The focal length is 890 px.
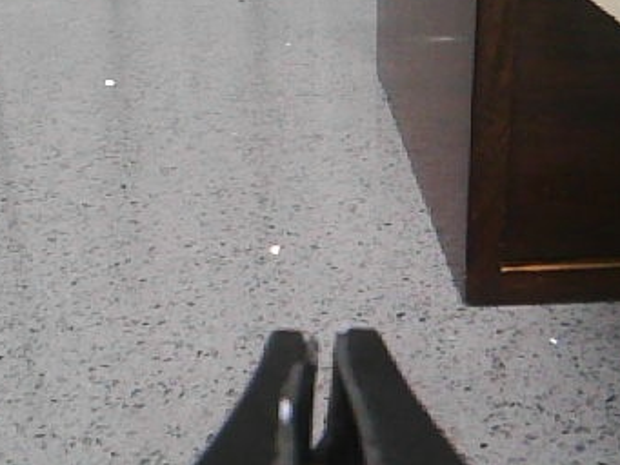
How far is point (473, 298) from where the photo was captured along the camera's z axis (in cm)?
29.7

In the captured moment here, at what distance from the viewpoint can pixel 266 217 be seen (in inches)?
14.19

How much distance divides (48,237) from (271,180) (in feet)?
0.32

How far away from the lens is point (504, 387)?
10.34 inches

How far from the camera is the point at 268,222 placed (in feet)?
1.17

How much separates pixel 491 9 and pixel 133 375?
5.91 inches

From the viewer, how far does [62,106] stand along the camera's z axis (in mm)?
482

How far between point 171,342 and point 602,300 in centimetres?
14.1

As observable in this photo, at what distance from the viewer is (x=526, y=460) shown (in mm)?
237

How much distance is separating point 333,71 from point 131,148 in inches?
5.87

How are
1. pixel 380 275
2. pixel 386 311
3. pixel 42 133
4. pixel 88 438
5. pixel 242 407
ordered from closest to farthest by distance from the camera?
pixel 242 407 → pixel 88 438 → pixel 386 311 → pixel 380 275 → pixel 42 133

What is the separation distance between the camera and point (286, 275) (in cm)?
32.1

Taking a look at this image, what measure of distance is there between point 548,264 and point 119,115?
25.8 centimetres

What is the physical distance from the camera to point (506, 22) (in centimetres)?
25.3

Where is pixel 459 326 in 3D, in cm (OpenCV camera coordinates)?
(4.8, 3.0, 29.0)

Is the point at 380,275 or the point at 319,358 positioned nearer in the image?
the point at 319,358

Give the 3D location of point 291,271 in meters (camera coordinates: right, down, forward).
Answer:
(-0.006, 0.014, 0.322)

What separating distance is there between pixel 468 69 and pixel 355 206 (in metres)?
0.11

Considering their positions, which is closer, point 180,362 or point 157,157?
point 180,362

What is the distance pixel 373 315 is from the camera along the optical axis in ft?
0.97

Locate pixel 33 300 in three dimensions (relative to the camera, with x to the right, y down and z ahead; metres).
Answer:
(-0.094, 0.023, 0.312)

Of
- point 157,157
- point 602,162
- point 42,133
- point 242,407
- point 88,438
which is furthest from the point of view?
point 42,133

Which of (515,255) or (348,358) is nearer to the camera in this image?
(348,358)
